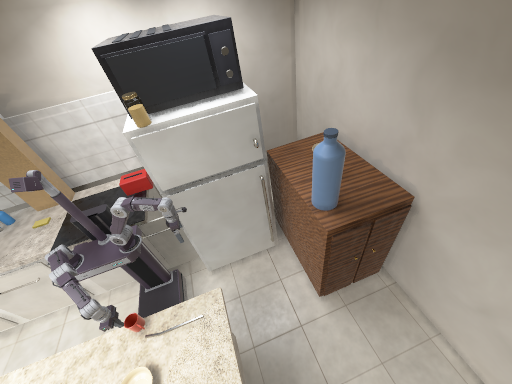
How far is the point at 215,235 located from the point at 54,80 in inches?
77.68

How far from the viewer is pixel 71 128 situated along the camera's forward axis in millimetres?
2089

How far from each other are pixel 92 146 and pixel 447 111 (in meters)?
2.919

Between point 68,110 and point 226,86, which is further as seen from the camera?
point 68,110

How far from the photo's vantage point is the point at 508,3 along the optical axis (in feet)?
2.744

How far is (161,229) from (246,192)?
92.3cm

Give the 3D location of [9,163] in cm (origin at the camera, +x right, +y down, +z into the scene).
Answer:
(-211.8, -24.5, 187.0)

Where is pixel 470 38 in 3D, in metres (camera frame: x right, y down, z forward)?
(0.962, -0.688, 0.976)

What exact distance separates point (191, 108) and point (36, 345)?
9.162ft

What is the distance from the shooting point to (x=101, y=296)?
2417 mm

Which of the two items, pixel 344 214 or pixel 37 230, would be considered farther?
pixel 37 230

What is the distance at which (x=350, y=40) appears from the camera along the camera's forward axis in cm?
162.7

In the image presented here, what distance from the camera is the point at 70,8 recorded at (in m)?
1.688

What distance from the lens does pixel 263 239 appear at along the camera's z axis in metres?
2.370

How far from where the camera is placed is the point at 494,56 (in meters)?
0.922

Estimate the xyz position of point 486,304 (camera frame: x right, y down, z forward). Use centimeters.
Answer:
(138.9, 67.8, 131.1)

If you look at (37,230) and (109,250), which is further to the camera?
(37,230)

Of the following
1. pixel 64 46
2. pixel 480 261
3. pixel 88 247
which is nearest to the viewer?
pixel 480 261

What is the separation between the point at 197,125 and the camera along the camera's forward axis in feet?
4.501

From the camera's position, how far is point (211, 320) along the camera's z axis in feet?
4.404

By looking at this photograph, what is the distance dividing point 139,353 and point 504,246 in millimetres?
2074

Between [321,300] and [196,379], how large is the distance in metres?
1.300

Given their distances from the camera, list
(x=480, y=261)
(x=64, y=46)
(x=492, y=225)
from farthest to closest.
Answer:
(x=64, y=46), (x=480, y=261), (x=492, y=225)
